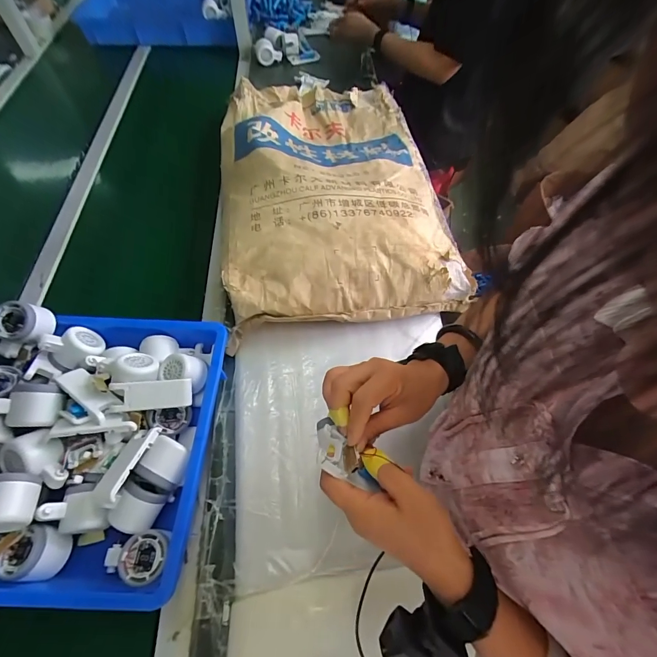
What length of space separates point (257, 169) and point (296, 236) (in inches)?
7.21

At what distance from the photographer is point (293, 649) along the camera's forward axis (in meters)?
0.407

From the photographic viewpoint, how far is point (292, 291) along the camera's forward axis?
0.591 meters

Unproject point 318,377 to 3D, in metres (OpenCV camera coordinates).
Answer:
(-0.017, 0.083, 0.599)

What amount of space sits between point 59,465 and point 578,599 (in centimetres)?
55.7

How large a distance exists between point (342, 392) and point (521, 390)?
5.89 inches

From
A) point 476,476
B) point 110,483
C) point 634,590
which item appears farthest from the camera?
point 110,483

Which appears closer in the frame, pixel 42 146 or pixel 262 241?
pixel 262 241

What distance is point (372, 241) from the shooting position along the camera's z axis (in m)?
0.606

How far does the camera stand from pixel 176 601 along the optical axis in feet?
1.468

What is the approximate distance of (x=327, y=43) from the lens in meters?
1.346

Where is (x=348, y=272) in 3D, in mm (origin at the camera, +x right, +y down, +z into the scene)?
(33, -95, 598)

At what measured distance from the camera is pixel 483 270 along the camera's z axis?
152.2 centimetres

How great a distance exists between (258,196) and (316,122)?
39.6 centimetres

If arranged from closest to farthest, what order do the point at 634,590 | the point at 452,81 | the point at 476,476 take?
the point at 634,590 → the point at 476,476 → the point at 452,81

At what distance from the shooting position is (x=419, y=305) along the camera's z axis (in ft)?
2.072

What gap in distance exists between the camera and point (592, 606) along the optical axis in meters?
0.209

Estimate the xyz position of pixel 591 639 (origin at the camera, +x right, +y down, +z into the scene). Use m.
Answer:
(0.156, 0.185, 0.209)

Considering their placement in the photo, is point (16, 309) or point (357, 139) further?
point (357, 139)

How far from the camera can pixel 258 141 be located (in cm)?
72.9

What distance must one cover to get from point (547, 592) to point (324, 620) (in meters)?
0.295

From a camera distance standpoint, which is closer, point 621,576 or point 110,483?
point 621,576

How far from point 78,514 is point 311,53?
145.3 cm
